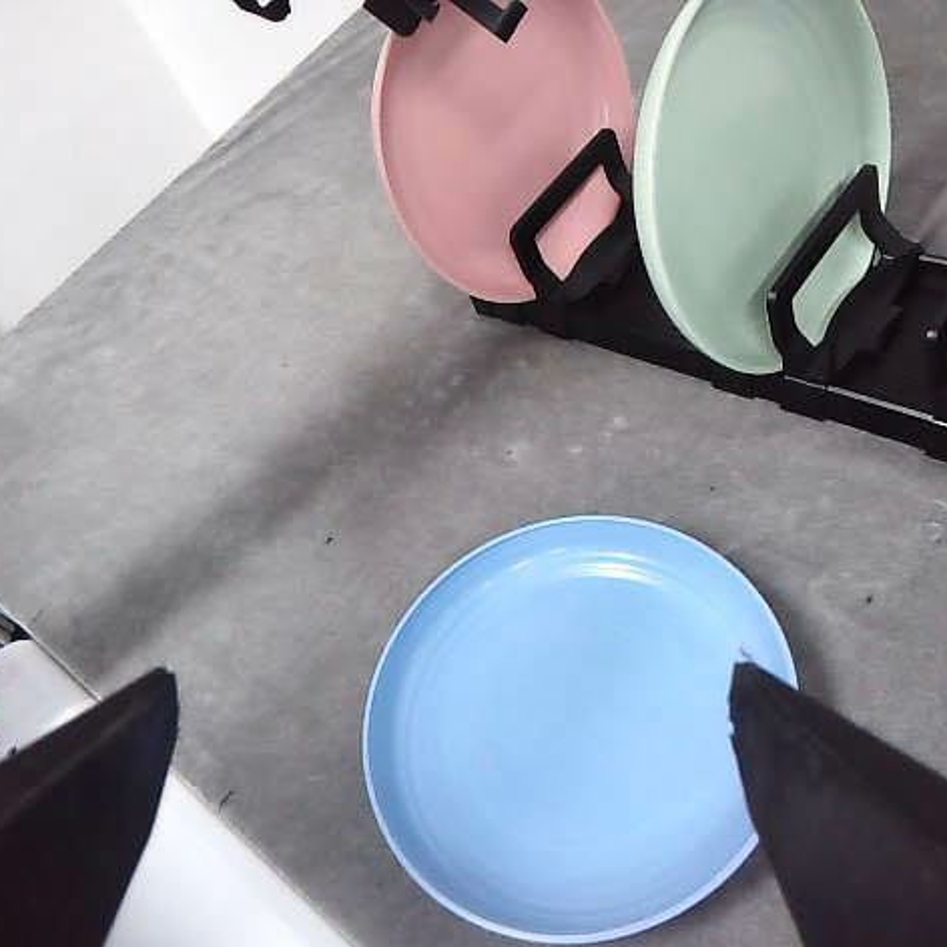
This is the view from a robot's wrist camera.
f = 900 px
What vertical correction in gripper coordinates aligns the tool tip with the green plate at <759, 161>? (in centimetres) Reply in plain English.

The TCP, moving up or down in the tool frame to center on the green plate at <759, 161>, needs to go 5.5 cm up.

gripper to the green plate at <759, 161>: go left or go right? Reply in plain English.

To line up with the green plate at <759, 161>, the gripper must shift right.

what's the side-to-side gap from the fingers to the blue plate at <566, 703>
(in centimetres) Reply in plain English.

To line the gripper up with the blue plate at <566, 703>, it needs to move 5.3 cm right.

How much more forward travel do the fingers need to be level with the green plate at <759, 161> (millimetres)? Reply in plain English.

Along the tool axis, the green plate at <759, 161> sits beyond the tool tip by 389 mm.

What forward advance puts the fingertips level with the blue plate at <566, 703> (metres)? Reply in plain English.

Counting only the direction the gripper points, the blue plate at <566, 703> is ahead of the jaw tips by 0.257 m.

